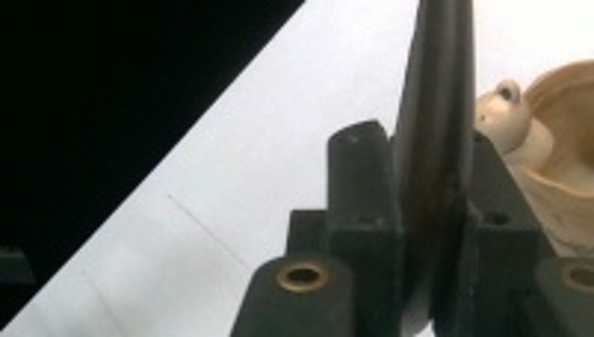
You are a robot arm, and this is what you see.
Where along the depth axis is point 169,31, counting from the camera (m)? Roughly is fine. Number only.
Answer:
1.19
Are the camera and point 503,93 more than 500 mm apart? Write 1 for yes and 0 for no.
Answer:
0
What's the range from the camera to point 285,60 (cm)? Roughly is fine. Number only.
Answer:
58
